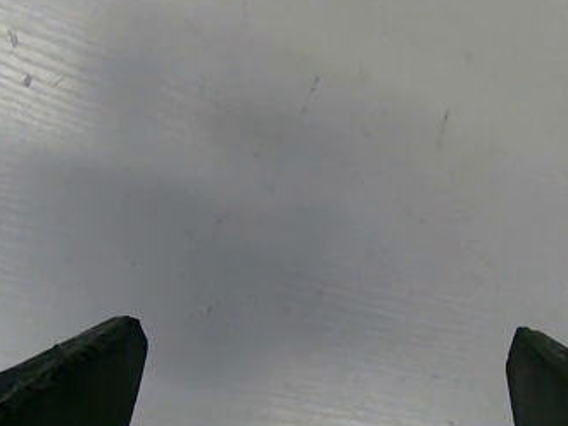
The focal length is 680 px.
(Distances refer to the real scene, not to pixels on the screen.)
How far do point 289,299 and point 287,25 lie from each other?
0.116 m

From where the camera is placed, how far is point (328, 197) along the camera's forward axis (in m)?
0.298

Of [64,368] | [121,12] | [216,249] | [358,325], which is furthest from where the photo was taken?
[358,325]

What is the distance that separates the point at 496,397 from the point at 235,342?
0.142 m

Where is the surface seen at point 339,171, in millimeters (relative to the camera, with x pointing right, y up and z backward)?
(24, 18, -297)

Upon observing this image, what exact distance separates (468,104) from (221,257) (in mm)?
130

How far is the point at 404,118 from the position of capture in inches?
11.79

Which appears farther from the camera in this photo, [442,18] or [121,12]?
[442,18]

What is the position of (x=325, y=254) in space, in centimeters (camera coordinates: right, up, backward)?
(1.9, -1.9, -30.2)

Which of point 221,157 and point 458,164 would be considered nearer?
point 221,157

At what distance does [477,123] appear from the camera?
0.308m

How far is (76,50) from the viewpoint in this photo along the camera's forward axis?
10.45 inches

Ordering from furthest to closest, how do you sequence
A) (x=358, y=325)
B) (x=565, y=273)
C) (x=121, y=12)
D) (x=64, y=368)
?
1. (x=565, y=273)
2. (x=358, y=325)
3. (x=121, y=12)
4. (x=64, y=368)

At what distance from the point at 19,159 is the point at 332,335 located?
149mm

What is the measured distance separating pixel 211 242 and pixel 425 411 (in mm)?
139

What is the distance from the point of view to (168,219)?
28.4cm

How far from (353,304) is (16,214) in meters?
0.145

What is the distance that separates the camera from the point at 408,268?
31.3cm

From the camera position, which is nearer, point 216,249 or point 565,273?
point 216,249

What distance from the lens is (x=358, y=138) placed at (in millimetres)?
296

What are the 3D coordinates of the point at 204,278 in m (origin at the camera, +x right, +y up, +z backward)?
(-0.033, -0.028, -0.291)

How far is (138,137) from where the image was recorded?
0.904ft

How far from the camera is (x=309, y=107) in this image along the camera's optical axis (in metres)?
0.289
